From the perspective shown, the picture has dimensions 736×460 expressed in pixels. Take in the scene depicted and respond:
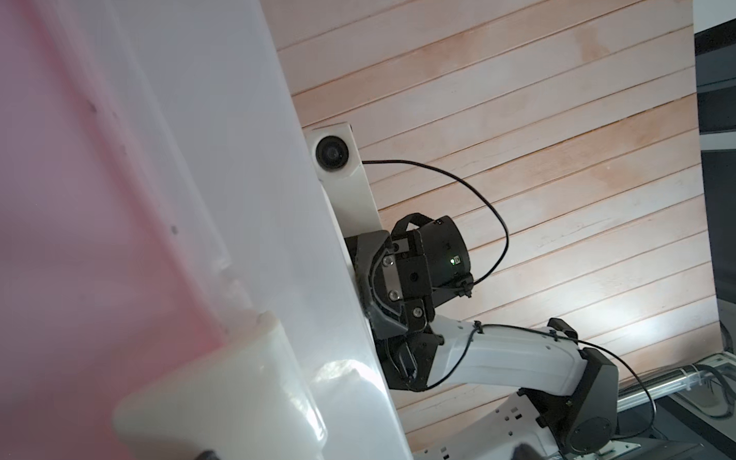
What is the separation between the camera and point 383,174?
712 mm

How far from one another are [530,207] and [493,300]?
8.04 inches

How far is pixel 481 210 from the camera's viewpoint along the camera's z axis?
74.1 cm

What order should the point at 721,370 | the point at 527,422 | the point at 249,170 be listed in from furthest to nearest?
1. the point at 721,370
2. the point at 527,422
3. the point at 249,170

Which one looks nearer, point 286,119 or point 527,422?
point 286,119

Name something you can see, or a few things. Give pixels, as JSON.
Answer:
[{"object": "white latch", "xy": [224, 408]}]

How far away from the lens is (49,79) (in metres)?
0.076

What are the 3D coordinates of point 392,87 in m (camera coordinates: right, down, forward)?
(0.046, -0.249, 0.689)

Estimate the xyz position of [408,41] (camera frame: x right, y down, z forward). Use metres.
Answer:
(0.075, -0.322, 0.680)

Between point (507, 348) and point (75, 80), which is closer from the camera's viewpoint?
point (75, 80)

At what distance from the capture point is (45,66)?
0.075m

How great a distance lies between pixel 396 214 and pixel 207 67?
2.088ft

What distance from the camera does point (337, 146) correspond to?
0.792 feet

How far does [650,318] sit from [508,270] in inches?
15.30

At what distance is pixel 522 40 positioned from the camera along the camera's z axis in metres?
0.700

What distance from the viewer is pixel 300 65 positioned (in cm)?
66.7

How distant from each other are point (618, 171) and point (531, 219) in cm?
20.3

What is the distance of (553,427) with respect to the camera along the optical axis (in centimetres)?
38.6
